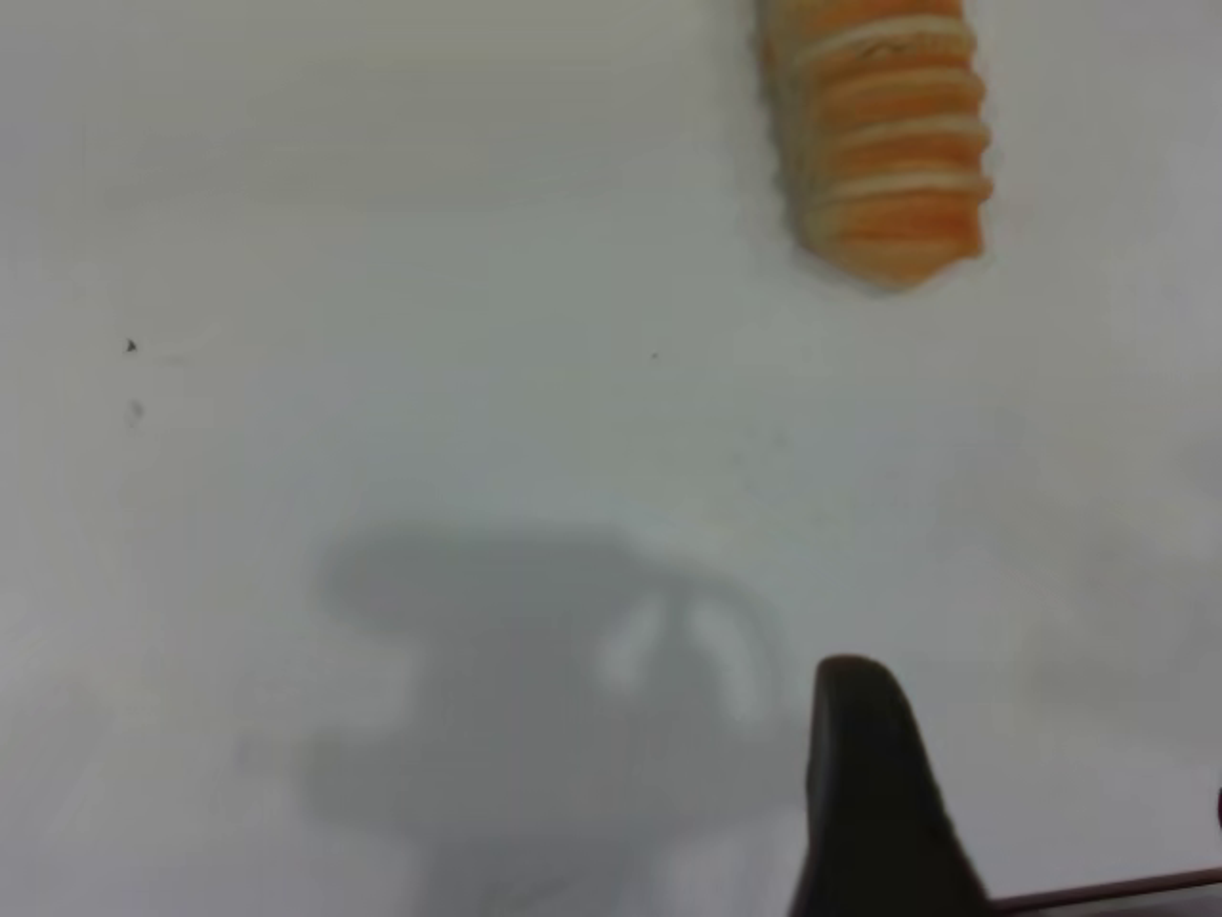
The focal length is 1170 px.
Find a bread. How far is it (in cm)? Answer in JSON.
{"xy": [879, 136], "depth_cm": 35.6}
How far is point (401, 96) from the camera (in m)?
0.385
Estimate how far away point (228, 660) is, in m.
0.362
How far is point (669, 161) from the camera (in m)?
0.391
